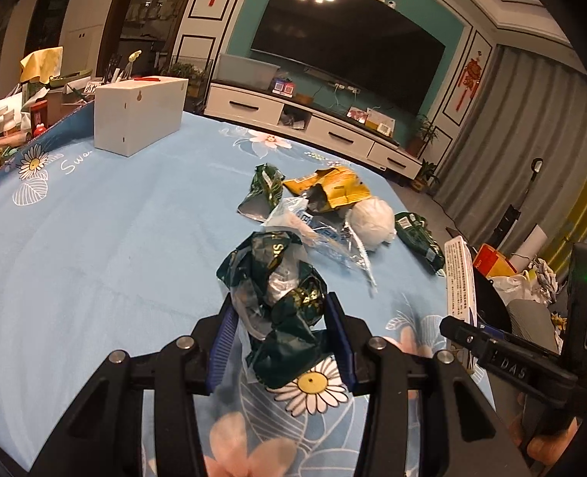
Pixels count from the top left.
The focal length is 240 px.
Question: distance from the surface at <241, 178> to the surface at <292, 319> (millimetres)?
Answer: I'd say 305 millimetres.

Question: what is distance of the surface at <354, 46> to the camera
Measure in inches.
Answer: Its depth is about 58 inches.

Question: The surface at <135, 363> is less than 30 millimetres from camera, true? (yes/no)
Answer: no

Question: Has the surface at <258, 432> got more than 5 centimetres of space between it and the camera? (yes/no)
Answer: yes

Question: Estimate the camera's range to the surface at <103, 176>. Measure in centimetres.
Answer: Around 24 centimetres.

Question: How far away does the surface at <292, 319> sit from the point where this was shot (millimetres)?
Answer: Close to 90 millimetres.

